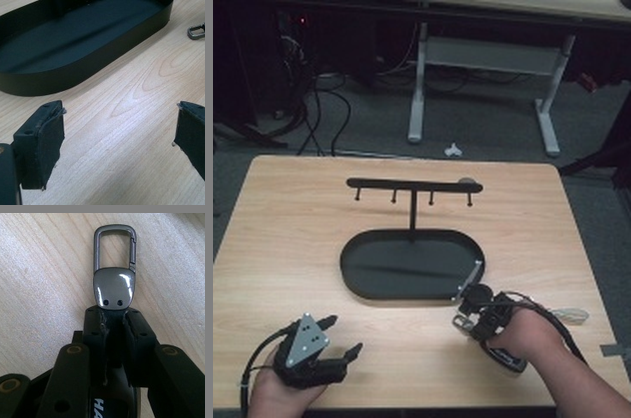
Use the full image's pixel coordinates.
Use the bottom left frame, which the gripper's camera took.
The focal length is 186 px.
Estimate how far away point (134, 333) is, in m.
0.073
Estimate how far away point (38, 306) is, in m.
0.107
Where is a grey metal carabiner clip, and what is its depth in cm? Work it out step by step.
Location: (115, 263)
Edges: (94, 266), (135, 267)
Apparent size = sqrt((135 - 94)^2 + (267 - 266)^2) = 41 px
Physical size ≈ 2.2 cm
Depth = focal length * physical size / apparent size = 186 * 2.2 / 41 = 10.0 cm
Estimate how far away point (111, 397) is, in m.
0.082
